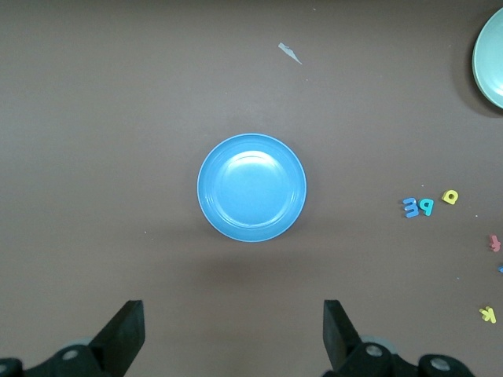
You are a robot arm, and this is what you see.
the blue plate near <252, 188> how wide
197 mm.

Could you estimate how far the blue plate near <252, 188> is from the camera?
567 mm.

